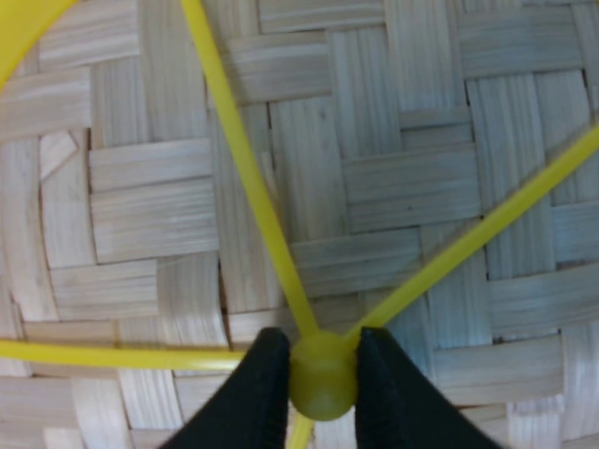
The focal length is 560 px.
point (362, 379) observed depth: 10.7 cm
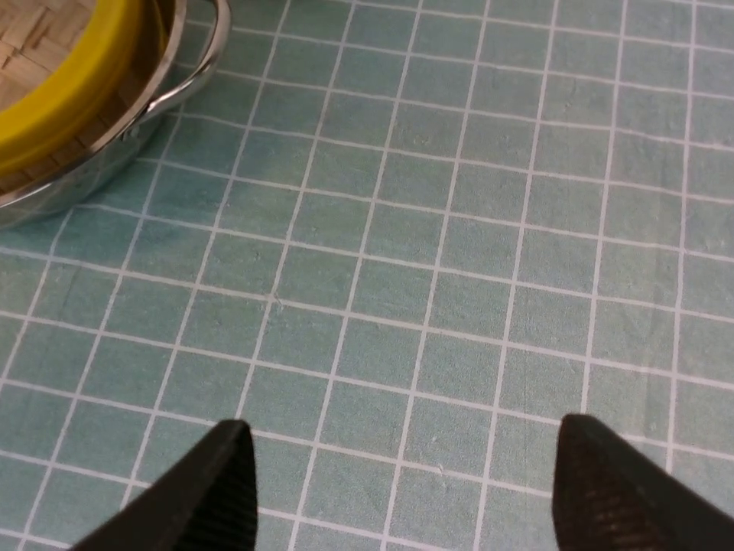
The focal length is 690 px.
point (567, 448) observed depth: 10.8 cm
